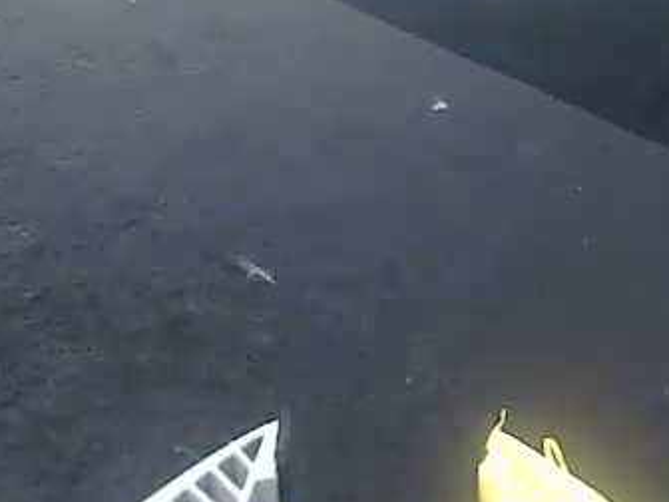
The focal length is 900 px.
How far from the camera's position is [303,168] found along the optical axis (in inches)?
13.70

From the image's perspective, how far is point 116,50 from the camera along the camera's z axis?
0.380 m

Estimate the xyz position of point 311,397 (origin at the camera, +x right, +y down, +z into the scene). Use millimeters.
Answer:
(-7, 43, 264)

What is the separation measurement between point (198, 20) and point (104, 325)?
195mm

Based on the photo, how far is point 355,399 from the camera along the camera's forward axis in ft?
0.876

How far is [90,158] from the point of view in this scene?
0.323 m

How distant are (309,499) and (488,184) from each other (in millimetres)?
178

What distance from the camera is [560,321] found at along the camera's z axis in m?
0.316

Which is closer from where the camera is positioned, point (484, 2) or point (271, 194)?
point (271, 194)

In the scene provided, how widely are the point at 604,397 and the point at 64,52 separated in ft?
0.803

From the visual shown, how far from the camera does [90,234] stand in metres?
0.294

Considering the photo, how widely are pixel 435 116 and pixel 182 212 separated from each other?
138 mm

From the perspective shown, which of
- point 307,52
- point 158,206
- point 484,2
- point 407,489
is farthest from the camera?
point 484,2

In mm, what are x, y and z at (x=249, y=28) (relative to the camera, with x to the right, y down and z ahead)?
(-38, -101, 420)

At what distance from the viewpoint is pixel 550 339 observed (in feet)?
1.007

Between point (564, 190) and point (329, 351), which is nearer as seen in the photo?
point (329, 351)

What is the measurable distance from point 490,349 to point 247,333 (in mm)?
81

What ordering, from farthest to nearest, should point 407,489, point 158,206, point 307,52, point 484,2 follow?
point 484,2
point 307,52
point 158,206
point 407,489

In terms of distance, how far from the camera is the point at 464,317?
30.6 cm

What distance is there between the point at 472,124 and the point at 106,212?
0.175 metres

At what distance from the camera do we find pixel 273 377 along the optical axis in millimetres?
266

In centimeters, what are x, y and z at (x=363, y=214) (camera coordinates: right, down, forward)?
(1.1, -1.4, 33.6)
